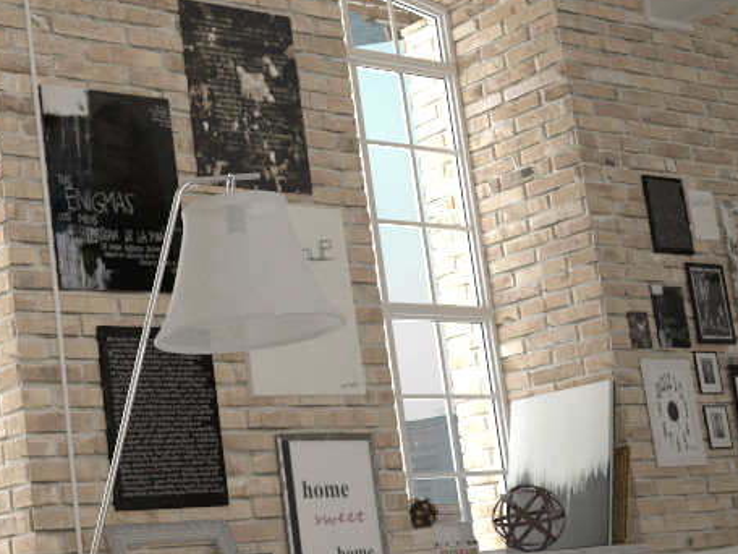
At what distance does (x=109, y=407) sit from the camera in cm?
513

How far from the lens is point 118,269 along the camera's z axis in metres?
5.31

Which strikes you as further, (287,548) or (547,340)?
(547,340)

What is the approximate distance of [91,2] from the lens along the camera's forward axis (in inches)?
219

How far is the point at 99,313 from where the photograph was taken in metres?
5.23

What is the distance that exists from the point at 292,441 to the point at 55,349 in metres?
1.10

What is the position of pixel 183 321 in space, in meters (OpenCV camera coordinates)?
(-0.41, 0.10, 3.28)

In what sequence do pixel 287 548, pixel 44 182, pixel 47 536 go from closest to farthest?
pixel 47 536 < pixel 44 182 < pixel 287 548

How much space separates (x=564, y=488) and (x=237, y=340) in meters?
3.77

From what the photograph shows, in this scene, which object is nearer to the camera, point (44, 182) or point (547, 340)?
point (44, 182)

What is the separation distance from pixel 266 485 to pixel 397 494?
68cm

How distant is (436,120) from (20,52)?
303 cm

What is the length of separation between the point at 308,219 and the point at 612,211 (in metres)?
1.99

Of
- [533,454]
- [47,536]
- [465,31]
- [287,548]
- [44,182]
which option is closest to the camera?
[47,536]

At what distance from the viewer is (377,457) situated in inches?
237

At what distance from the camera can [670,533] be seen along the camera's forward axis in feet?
23.5

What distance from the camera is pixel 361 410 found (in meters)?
6.01

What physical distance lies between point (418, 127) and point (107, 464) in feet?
10.5

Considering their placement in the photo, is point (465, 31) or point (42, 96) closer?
point (42, 96)

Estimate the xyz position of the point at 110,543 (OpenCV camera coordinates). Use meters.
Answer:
(-0.88, 0.93, 4.98)

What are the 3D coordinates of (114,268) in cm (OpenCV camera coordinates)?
(-92, -4, 530)

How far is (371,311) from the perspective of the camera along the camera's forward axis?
20.3 feet

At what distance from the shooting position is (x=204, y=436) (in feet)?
17.7
